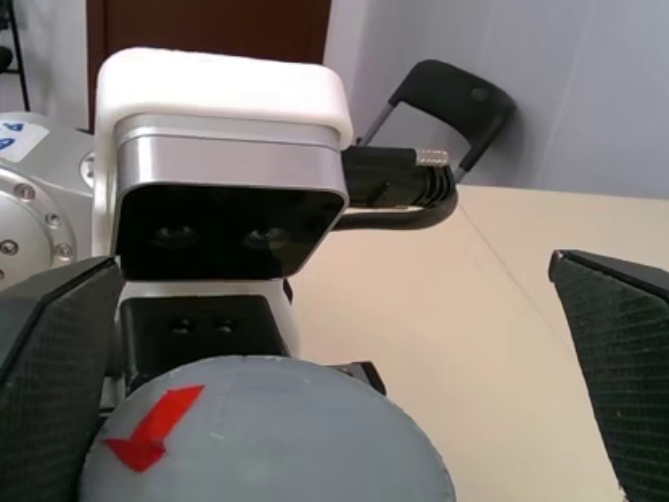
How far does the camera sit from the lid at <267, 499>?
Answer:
78 mm
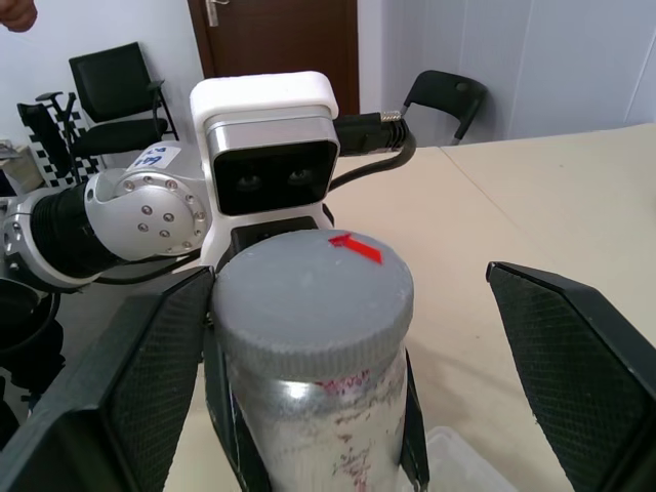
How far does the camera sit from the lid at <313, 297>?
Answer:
90 mm
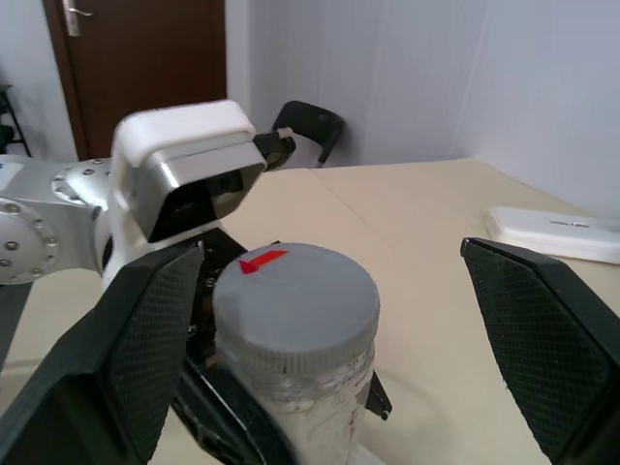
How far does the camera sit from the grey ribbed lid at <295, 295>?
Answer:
112 mm
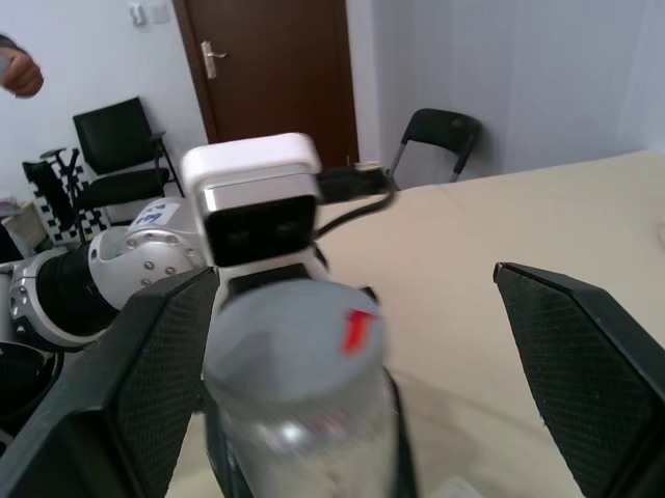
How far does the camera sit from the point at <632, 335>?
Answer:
64 mm
